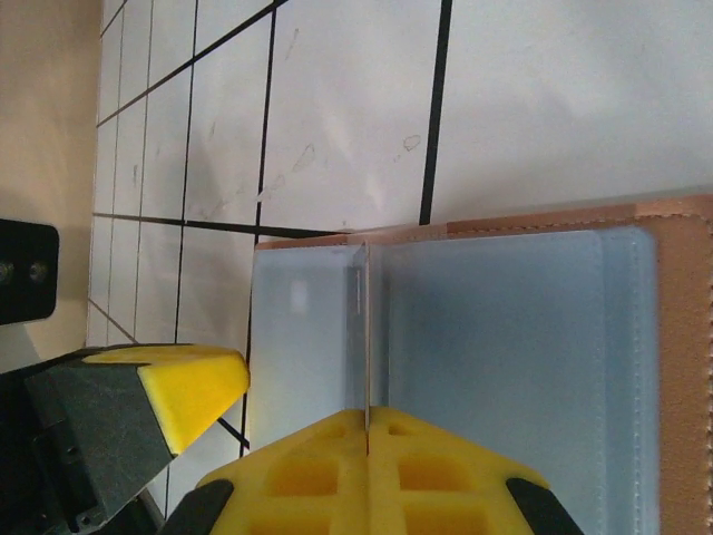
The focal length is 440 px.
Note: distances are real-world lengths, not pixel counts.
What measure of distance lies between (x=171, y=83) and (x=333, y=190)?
21.2 centimetres

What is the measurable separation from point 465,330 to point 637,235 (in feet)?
0.135

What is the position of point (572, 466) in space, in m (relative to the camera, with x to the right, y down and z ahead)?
(0.043, 0.038, 0.086)

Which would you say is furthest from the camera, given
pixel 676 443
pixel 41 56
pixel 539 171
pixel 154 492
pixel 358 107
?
pixel 41 56

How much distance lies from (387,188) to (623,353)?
8.0cm

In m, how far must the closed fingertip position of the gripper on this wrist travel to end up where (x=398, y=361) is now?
0.030

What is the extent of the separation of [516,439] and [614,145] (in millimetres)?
64

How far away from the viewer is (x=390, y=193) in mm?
136

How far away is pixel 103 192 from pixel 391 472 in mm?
499

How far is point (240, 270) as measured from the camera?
215mm

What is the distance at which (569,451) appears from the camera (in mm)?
87

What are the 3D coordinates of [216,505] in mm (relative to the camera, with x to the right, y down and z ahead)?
(-19, 31, 58)

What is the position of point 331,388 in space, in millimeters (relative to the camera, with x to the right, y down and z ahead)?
(-8, 37, 139)

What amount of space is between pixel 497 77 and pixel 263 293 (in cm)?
10.8

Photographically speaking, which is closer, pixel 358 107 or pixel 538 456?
pixel 538 456

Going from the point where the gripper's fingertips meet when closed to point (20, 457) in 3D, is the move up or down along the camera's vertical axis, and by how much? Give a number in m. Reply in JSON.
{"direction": "down", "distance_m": 0.031}

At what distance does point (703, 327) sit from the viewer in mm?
74

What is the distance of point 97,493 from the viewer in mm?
156

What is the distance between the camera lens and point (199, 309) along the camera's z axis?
0.252 m

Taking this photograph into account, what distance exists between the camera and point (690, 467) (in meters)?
0.075

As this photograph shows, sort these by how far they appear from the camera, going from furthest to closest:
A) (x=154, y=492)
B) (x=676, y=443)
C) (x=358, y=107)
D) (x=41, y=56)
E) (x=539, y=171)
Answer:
(x=41, y=56) > (x=154, y=492) > (x=358, y=107) > (x=539, y=171) > (x=676, y=443)

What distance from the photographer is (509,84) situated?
0.106 meters

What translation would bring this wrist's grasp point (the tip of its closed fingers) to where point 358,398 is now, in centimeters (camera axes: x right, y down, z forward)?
(-0.1, 0.2, 3.5)

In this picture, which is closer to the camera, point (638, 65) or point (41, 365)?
point (638, 65)

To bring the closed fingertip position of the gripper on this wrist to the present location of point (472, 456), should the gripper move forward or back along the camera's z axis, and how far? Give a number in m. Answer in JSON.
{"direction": "back", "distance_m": 0.024}

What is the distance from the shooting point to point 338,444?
0.246ft
